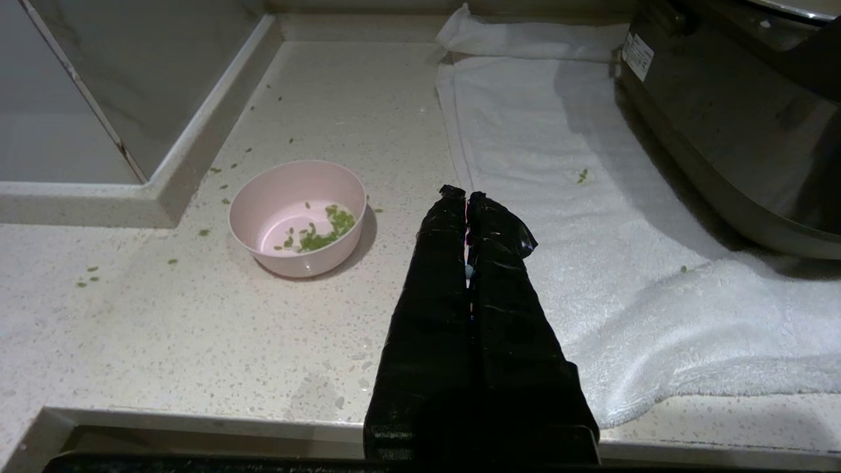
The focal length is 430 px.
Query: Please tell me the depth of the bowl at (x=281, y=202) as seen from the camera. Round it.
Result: Somewhere near 42 centimeters.
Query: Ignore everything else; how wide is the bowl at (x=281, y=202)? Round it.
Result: Around 12 centimeters across.
